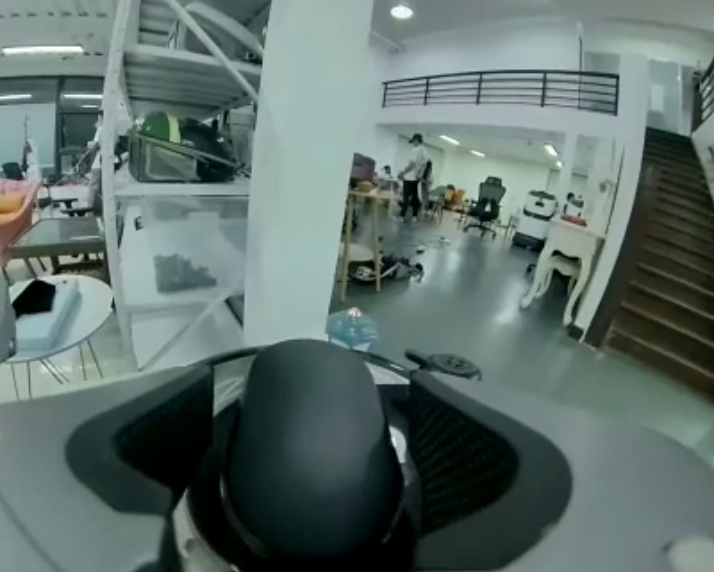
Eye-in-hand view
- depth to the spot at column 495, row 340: 1.8 m
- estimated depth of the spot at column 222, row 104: 1.2 m
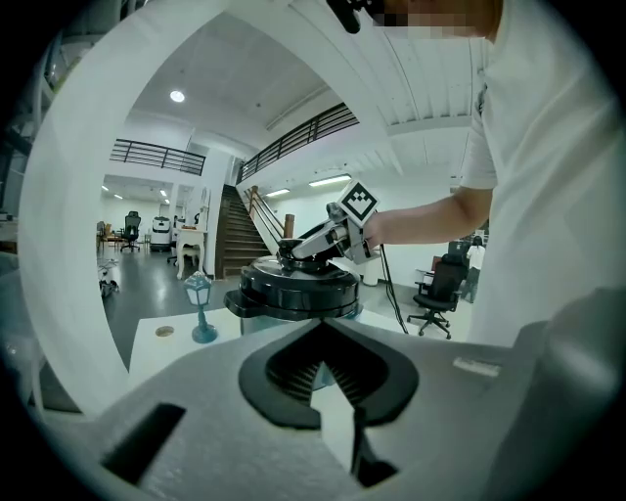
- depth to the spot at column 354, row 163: 3.0 m
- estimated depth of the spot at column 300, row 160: 3.0 m
